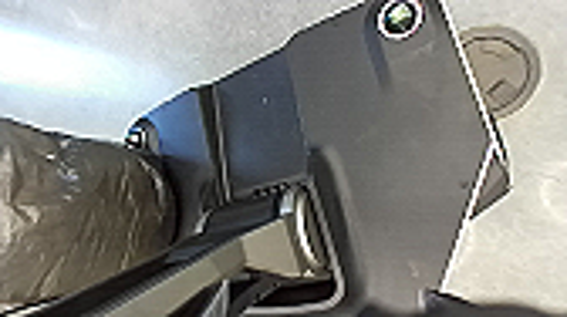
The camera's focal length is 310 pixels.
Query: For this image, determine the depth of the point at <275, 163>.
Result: About 52.3 cm.
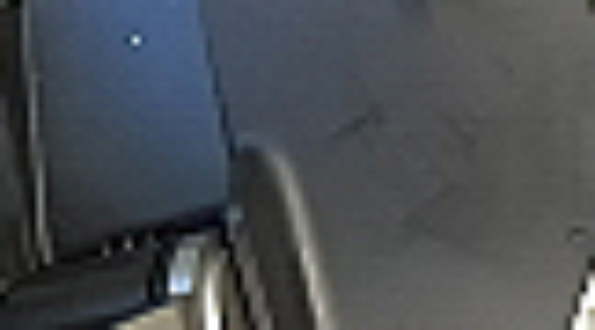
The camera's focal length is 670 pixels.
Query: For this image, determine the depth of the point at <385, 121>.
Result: About 43.6 cm.
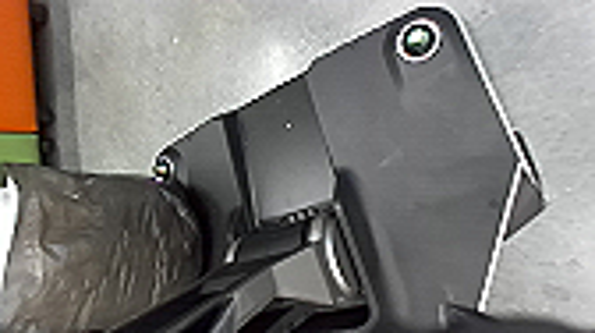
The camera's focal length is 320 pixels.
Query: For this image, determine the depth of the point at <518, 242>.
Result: About 64.5 cm.
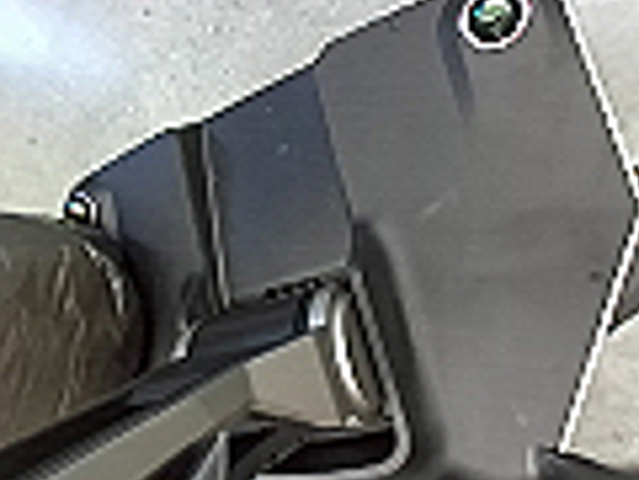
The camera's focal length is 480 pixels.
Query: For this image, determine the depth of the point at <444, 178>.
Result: About 42.6 cm.
